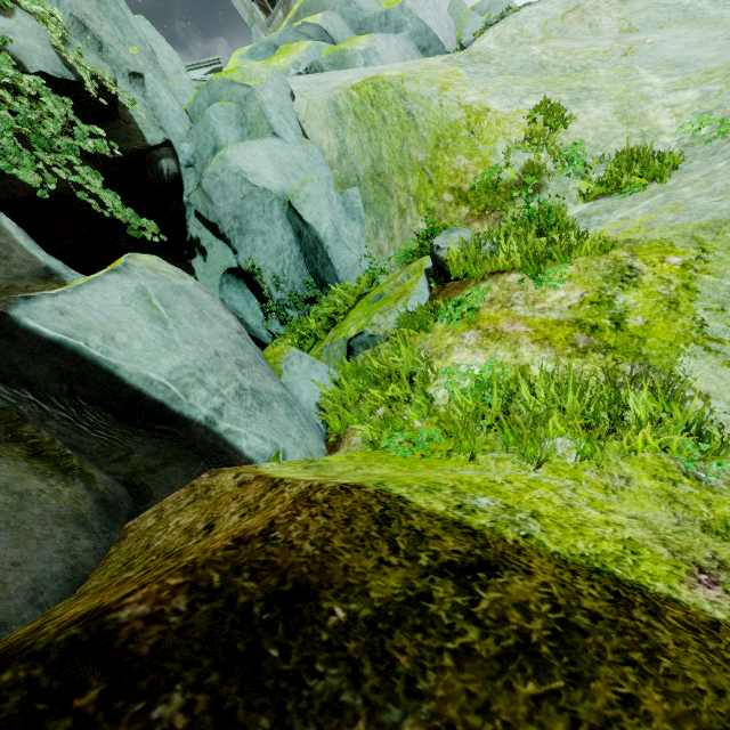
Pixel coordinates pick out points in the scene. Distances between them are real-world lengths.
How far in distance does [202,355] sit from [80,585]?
1729 mm

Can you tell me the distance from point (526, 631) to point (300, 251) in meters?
9.32

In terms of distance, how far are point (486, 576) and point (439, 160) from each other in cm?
885

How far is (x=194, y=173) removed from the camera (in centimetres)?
940

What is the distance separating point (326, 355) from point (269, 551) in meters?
5.53

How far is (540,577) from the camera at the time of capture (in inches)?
42.5

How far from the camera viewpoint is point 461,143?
801 centimetres

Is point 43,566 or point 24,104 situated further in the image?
point 24,104

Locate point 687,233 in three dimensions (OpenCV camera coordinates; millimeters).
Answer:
(3611, -1476, 4090)

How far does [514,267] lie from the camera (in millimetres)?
4641

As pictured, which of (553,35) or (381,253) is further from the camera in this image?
(553,35)

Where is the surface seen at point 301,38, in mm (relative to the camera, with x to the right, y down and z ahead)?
(-3244, -16745, 18703)

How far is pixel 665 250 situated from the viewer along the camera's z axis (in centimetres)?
393

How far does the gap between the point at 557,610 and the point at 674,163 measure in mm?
7272

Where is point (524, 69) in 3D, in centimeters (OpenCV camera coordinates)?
(408, -759, 936)

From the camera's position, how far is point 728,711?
0.85m

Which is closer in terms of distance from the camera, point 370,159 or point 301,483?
point 301,483

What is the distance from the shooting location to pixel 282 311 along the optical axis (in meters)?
9.95

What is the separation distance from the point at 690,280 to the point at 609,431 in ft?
7.78

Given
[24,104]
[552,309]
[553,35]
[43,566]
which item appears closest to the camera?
[43,566]

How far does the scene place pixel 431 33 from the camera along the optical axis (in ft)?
63.0

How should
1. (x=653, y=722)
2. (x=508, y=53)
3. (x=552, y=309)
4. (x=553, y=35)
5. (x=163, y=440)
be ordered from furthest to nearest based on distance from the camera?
(x=553, y=35)
(x=508, y=53)
(x=552, y=309)
(x=163, y=440)
(x=653, y=722)

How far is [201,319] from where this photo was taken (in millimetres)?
3068
